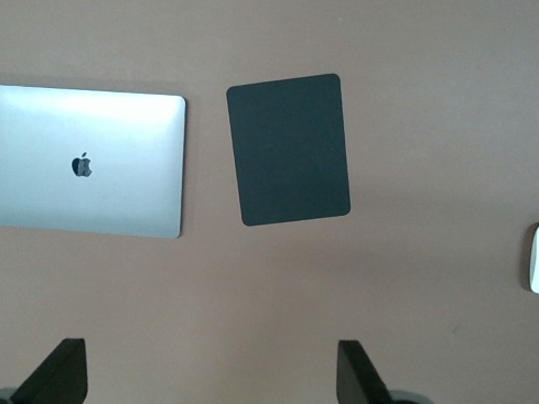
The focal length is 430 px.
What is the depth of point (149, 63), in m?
0.61
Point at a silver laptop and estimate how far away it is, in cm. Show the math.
Position in the image: (76, 160)
Opposite edges: (75, 231), (84, 90)
Size in the image = √((84 - 75)² + (231 - 90)²) = 141 px
Real size ≈ 21.2 cm
Depth = focal length × real size / size in the image = 430 × 21.2 / 141 = 64.7 cm
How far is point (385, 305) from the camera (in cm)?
66.8
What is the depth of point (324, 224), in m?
0.65
